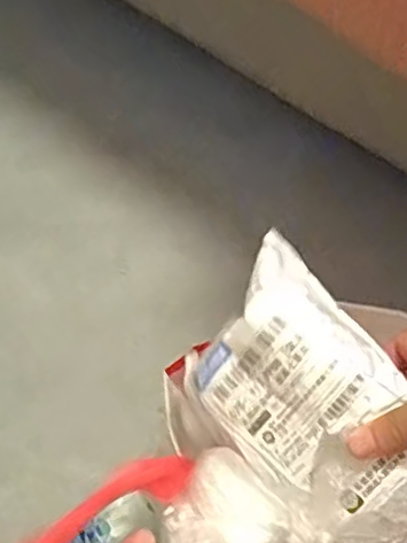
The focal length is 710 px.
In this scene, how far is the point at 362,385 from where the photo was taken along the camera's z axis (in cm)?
36.5

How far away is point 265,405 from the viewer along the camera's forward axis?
1.263 ft

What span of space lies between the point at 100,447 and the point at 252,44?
1.512ft

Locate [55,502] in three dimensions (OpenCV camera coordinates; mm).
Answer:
(-151, 235, 716)

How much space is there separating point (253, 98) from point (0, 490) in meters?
0.524

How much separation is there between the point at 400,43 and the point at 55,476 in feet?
1.700

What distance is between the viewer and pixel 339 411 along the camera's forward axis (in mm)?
368

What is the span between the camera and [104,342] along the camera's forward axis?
0.788 metres

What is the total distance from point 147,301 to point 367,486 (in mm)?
459

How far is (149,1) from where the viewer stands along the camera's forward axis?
34.88 inches

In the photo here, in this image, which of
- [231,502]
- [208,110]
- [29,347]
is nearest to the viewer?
[231,502]

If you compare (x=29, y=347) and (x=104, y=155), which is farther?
(x=104, y=155)

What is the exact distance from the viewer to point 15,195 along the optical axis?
2.953 ft

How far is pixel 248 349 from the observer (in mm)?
380

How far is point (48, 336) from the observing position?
2.648ft

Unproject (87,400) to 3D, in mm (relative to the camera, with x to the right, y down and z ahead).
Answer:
(-123, 137, 760)

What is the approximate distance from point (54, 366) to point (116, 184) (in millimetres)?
232

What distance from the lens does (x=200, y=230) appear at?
851mm

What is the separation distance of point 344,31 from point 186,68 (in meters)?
0.310

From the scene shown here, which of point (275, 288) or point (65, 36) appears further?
point (65, 36)

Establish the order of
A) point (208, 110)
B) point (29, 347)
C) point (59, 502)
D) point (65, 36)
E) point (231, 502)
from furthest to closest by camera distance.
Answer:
point (65, 36)
point (208, 110)
point (29, 347)
point (59, 502)
point (231, 502)

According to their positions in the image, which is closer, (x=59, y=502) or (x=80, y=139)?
(x=59, y=502)

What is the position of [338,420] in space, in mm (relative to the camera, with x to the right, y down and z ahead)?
(72, 79, 369)
